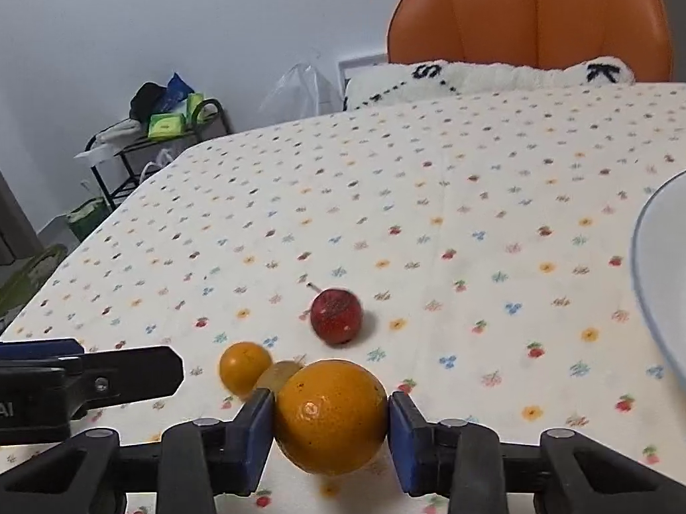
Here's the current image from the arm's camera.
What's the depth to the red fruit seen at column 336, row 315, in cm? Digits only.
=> 22.1
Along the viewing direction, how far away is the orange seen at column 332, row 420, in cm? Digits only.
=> 12.1
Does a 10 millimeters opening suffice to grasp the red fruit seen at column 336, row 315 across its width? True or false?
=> False
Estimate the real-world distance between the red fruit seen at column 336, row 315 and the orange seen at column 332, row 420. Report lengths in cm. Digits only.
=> 10.1
